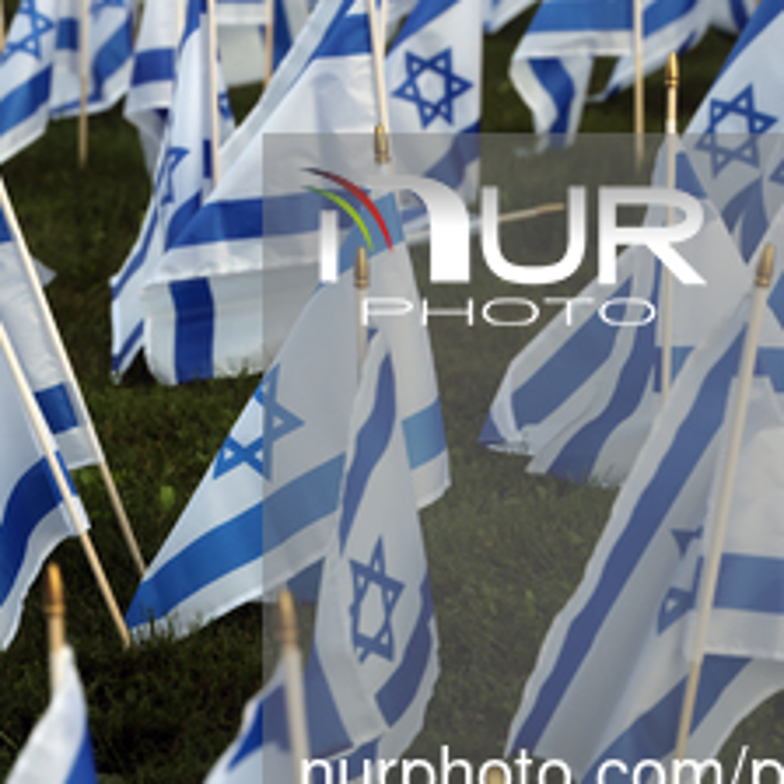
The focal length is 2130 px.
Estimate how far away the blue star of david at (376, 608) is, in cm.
560.9
